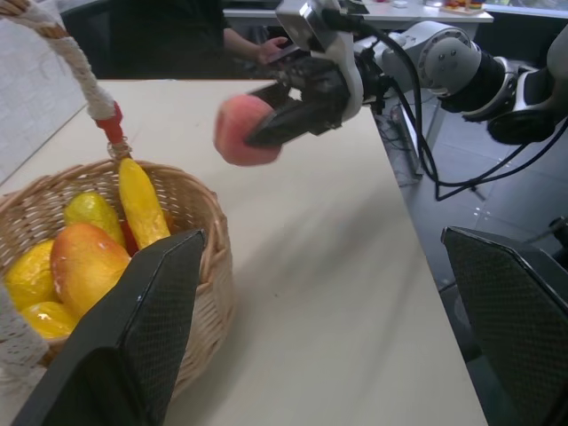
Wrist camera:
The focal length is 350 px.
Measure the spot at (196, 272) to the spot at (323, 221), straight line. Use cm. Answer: 31.4 centimetres
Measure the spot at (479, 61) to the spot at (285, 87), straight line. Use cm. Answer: 19.1 centimetres
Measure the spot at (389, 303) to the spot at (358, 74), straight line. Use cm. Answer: 20.3 centimetres
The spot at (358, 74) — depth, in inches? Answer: 11.3 inches
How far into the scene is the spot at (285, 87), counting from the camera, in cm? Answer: 31.1 centimetres
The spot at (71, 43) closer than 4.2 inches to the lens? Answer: no
